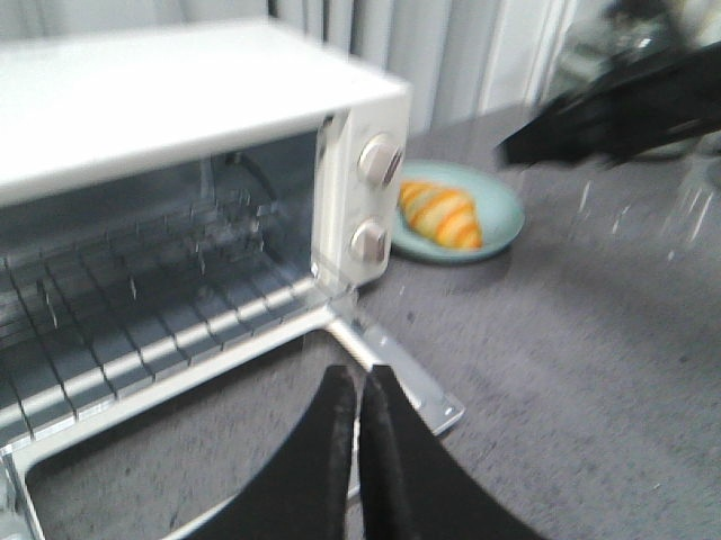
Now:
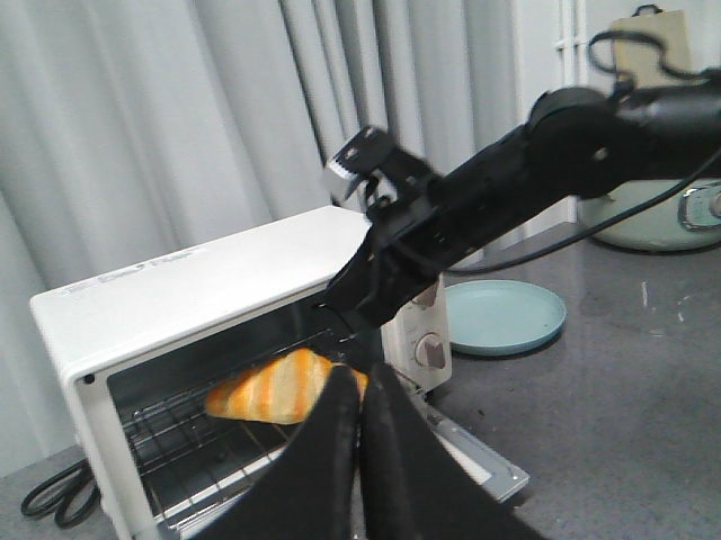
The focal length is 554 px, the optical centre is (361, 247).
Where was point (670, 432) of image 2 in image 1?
[611, 367]
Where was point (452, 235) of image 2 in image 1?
moved
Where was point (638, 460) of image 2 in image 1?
[575, 396]
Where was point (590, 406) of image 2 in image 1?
[530, 325]
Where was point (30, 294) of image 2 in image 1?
out of view
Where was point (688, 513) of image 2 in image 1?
[625, 466]
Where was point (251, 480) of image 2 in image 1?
[120, 382]
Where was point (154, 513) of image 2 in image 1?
out of view
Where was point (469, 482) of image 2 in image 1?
on the gripper
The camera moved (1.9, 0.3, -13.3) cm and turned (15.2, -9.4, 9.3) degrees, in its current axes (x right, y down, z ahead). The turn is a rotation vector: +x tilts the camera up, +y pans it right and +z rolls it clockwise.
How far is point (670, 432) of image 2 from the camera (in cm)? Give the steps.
Match in image 1: (611, 367)
Lens distortion: small
Corrected for the turn = (611, 367) rotated by (-15.2, 9.4, -9.3) degrees = (796, 495)
Shift in x = 796 - 670 = 126 px
Pixels from centre = 796 - 361 = 435 px
Depth = (focal length × move right - pixels from centre × move ahead) / shift = (554 × 1.9 - 435 × (-13.3)) / 126 = (1052.6 - (-5785.5)) / 126 = 6838.1 / 126 = 54.3 cm
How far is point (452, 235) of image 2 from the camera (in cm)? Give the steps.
Match in image 1: it moved, so can't triangulate
Depth by eye ≈ 34.5 cm
